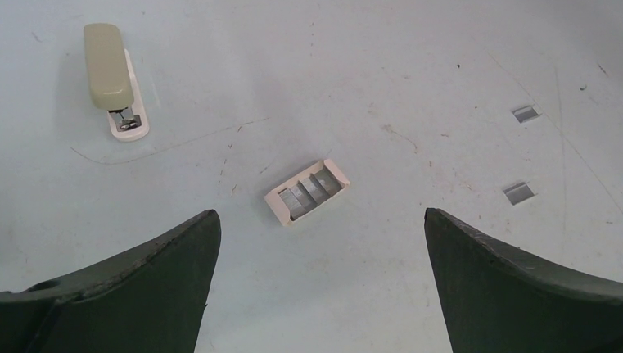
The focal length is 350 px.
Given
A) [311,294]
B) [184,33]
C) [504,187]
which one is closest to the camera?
[311,294]

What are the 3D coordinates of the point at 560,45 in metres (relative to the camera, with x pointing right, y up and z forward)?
(0.297, 0.156, 0.403)

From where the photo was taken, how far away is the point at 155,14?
1.244ft

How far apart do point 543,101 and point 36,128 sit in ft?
1.599

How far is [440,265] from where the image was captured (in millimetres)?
129

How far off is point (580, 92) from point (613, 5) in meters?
0.188

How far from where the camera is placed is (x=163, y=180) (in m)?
0.294

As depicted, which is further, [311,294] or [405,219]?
[405,219]

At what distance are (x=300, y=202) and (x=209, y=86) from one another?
5.83 inches

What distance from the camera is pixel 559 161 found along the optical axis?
1.077 ft

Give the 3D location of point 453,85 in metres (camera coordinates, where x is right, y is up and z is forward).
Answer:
(0.149, 0.096, 0.363)

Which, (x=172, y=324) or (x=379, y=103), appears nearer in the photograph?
(x=172, y=324)

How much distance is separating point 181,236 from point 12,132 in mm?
290

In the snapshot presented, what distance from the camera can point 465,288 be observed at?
0.106 m

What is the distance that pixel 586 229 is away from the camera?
29.8 centimetres

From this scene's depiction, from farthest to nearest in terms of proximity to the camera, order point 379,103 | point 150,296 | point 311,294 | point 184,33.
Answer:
point 184,33
point 379,103
point 311,294
point 150,296

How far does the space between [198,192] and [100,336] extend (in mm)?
225

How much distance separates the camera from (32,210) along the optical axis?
27.6 cm

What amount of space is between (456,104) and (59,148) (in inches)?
14.38

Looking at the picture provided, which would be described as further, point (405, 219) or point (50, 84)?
point (50, 84)

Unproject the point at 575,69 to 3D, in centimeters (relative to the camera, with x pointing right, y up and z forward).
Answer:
(30.3, 12.3, 38.7)

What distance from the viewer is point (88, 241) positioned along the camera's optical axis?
0.268m

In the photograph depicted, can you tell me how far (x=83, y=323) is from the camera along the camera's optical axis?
67 millimetres
